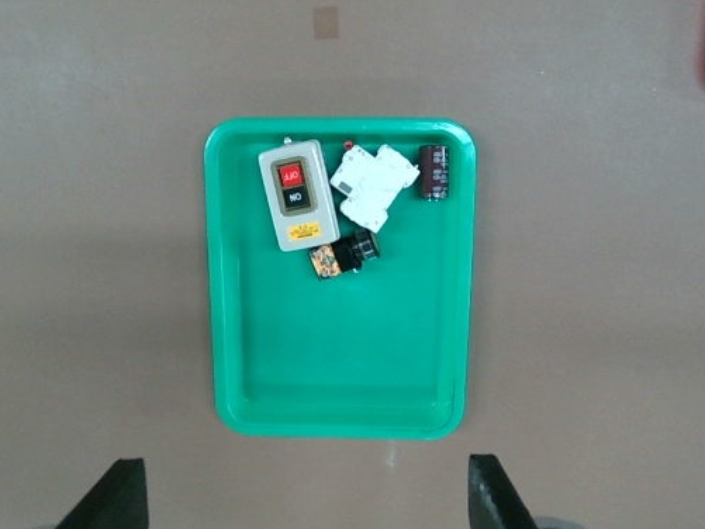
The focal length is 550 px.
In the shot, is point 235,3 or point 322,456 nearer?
point 235,3

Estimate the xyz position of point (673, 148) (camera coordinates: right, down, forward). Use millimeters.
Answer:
(318, -115, 540)

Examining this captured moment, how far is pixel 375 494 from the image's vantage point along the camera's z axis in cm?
63.0

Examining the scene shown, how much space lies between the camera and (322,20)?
0.523 metres

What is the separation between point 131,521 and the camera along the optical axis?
139 millimetres

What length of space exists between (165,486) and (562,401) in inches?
18.27

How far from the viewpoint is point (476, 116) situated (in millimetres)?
538

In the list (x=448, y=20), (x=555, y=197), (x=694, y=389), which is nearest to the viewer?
(x=448, y=20)

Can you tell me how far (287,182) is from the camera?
0.509 metres

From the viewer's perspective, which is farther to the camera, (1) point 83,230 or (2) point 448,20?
(1) point 83,230

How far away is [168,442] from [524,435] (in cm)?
40.4

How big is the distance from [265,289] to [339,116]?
19.5 cm

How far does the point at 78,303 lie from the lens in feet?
1.940

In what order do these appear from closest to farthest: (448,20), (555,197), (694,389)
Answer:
(448,20), (555,197), (694,389)

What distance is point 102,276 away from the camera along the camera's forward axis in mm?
584

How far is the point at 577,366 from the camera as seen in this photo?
23.23 inches

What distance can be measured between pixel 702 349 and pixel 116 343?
63.6 centimetres

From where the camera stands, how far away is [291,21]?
1.718 feet

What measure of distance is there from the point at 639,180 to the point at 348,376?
362mm

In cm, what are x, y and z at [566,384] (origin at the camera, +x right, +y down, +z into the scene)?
(23.2, 13.1, 59.5)

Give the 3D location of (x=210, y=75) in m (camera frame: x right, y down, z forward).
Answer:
(-0.141, -0.188, 0.537)

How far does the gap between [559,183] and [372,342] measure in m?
0.253

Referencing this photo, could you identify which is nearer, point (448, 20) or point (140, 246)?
point (448, 20)
